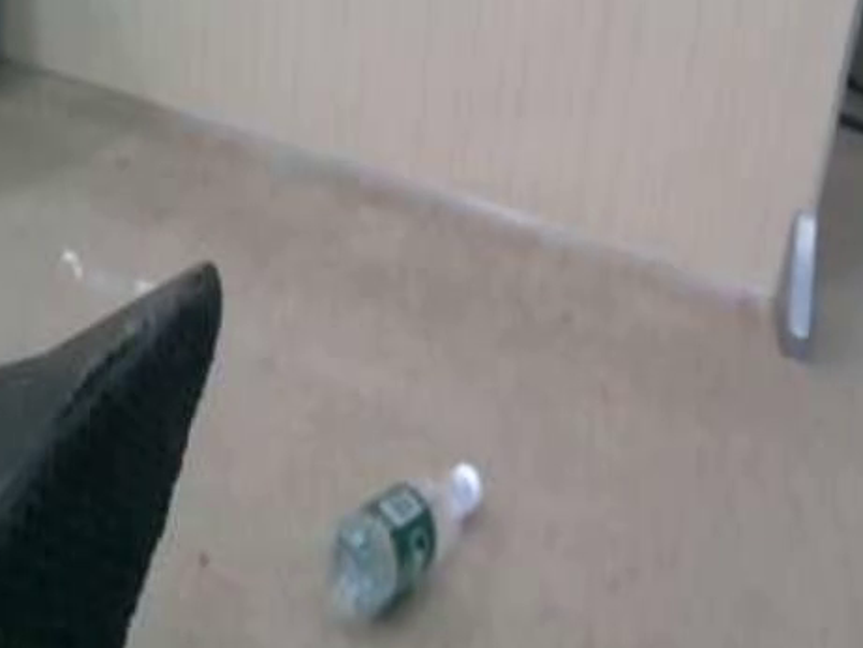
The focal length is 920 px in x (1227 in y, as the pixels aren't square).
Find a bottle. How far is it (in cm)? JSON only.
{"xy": [392, 542], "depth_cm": 66.9}
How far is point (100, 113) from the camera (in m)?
1.378
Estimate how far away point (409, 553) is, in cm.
68.5
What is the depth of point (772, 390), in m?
1.113
